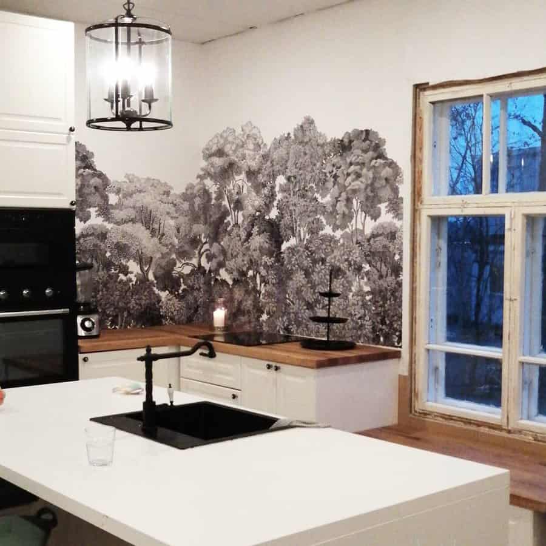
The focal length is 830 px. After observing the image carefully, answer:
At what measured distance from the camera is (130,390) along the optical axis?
10.7 feet

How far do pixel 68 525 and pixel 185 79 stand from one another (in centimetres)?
348

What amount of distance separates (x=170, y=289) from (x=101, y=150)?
105 cm

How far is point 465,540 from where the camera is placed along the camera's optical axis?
6.85 ft

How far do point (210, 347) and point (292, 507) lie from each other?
101cm

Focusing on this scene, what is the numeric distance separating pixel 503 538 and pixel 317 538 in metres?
0.69

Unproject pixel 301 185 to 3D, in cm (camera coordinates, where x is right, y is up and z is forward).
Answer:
(17, 52, 493)

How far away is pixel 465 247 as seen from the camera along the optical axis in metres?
4.13

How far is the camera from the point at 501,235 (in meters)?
3.94

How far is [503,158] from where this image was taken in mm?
3922

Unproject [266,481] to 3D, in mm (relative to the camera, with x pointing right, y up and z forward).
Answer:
(-16, -524, 2080)

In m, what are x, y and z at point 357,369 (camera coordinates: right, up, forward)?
(0.43, -0.49, 4.25)

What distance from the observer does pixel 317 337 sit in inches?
192

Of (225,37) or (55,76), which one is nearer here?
(55,76)

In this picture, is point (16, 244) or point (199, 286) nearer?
point (16, 244)

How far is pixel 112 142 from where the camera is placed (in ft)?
17.4

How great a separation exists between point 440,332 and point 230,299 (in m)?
1.70

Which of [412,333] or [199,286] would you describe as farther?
[199,286]

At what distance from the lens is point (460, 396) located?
418 centimetres

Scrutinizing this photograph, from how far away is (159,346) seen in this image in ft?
16.1

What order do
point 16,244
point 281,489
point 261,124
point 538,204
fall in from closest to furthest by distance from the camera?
1. point 281,489
2. point 538,204
3. point 16,244
4. point 261,124

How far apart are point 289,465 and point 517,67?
236cm

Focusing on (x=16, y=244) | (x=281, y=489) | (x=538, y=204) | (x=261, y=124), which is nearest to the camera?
(x=281, y=489)
